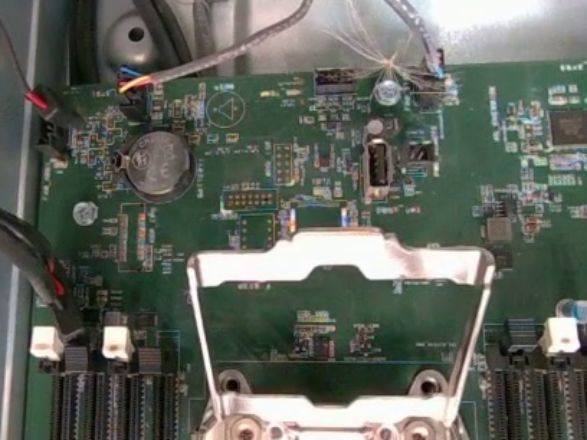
The depth of point (498, 422) is 15.7 cm.
The depth of point (586, 166) is 17.4 cm.
The depth of the cpu cover seen at (232, 269) is 11.7 cm.
The depth of the green circuit board seen at (577, 209) is 17.1 cm.
The depth of point (91, 365) is 14.8 cm.
